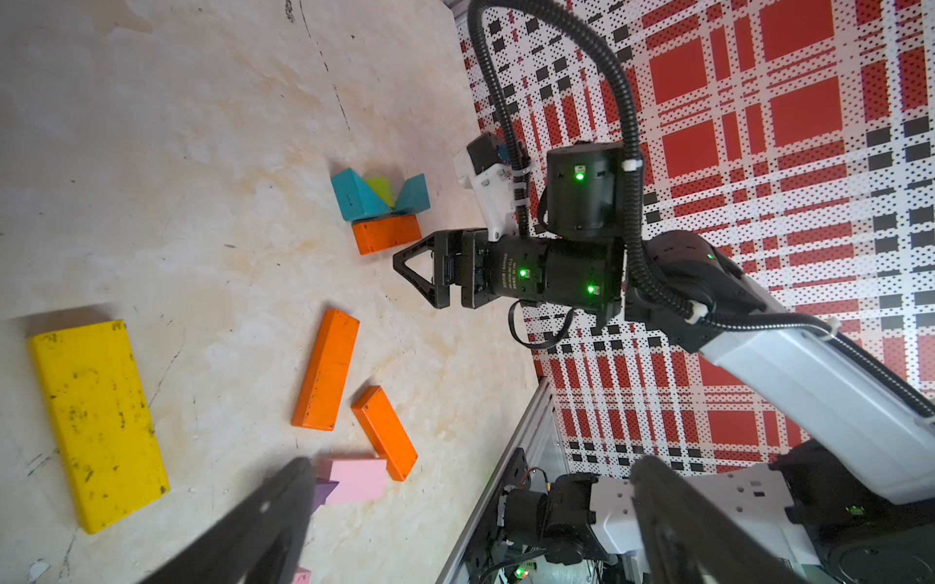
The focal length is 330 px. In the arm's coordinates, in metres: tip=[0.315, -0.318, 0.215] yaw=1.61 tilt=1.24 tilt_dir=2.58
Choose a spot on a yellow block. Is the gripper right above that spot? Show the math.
Yellow block: at (85, 366)
Spot straight below the gripper: (183, 462)
Error right in the image: about -0.056 m
Error up in the image: about 0.040 m
Image right, in the arm's axes = (cos(yaw), sin(yaw)) = (cos(1.61), sin(1.61)) = (-0.039, 0.999)
Image up, in the arm's axes = (-sin(yaw), cos(yaw)) = (-0.999, -0.039)
Move = error right * image right + error up * image up = -0.056 * (-0.039, 0.999) + 0.040 * (-0.999, -0.039) = (-0.038, -0.058) m
Target = tip + move = (0.315, -0.318) + (-0.038, -0.058) = (0.277, -0.376) m
Length of the move = sqrt((-0.038)^2 + (-0.058)^2) = 0.069 m
Lined up (within 0.02 m)? 0.069 >= 0.02, so no
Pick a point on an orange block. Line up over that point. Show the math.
Orange block: at (326, 375)
Spot straight below the gripper: (183, 462)
Error right in the image: about 0.072 m
Error up in the image: about 0.056 m
Image right, in the arm's axes = (cos(yaw), sin(yaw)) = (cos(1.61), sin(1.61)) = (-0.039, 0.999)
Image up, in the arm's axes = (-sin(yaw), cos(yaw)) = (-0.999, -0.039)
Move = error right * image right + error up * image up = 0.072 * (-0.039, 0.999) + 0.056 * (-0.999, -0.039) = (-0.059, 0.070) m
Target = tip + move = (0.315, -0.318) + (-0.059, 0.070) = (0.256, -0.248) m
Length of the move = sqrt((-0.059)^2 + 0.070^2) = 0.092 m
Already lined up (within 0.02 m)? 0.092 >= 0.02, so no
